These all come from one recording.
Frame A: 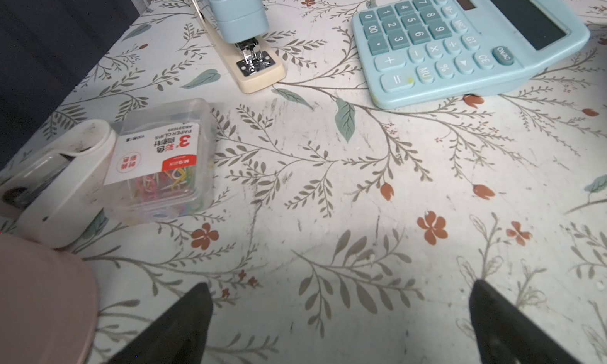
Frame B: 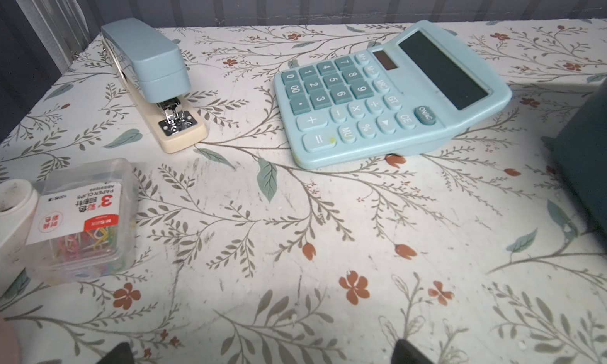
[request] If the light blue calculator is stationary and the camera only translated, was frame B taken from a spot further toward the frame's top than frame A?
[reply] Yes
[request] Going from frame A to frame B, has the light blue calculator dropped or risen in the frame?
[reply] Dropped
